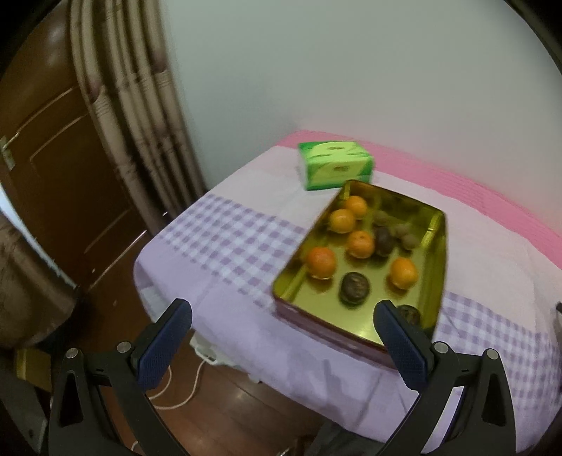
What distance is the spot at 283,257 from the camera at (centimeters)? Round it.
Approximately 30cm
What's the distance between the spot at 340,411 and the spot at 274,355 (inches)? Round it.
Approximately 4in
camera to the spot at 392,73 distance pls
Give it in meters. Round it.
Approximately 0.36m
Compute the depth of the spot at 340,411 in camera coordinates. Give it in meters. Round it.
Approximately 0.16m
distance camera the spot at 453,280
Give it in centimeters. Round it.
Approximately 24cm
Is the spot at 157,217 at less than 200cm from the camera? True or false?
True
